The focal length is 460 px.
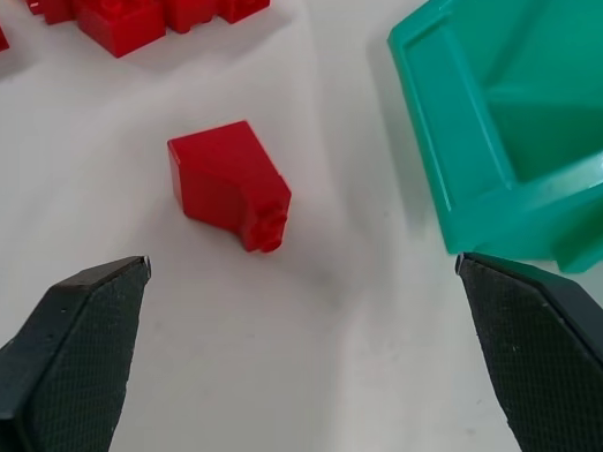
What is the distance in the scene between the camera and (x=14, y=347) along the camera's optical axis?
0.200 feet

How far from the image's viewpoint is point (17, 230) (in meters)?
0.16

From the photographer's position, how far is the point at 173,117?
0.20m

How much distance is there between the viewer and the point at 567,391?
6.7cm

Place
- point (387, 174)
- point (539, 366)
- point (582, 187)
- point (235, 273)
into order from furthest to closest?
point (387, 174)
point (235, 273)
point (582, 187)
point (539, 366)

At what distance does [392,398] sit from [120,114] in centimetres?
16.0

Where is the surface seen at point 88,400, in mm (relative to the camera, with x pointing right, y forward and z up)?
(-33, 68, -27)

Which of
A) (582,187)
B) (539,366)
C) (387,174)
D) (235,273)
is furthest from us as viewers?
(387,174)

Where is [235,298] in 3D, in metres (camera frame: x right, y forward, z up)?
(-0.023, 0.158, -0.025)

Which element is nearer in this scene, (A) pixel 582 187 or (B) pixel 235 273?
(A) pixel 582 187

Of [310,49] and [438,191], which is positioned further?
[310,49]

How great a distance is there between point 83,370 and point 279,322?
0.09m

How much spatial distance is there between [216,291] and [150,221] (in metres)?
0.04

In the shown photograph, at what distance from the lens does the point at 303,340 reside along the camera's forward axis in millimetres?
154

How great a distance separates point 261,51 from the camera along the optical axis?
0.776 feet

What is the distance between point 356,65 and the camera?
24.2 cm

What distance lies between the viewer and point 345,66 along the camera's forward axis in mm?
240

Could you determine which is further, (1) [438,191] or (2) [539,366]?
(1) [438,191]

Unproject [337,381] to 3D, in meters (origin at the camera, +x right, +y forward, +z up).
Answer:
(0.012, 0.148, -0.051)

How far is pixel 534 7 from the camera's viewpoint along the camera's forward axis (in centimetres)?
19.6

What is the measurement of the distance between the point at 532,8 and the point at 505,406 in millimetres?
179

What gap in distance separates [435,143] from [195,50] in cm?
13.1

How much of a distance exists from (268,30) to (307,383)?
7.35 inches
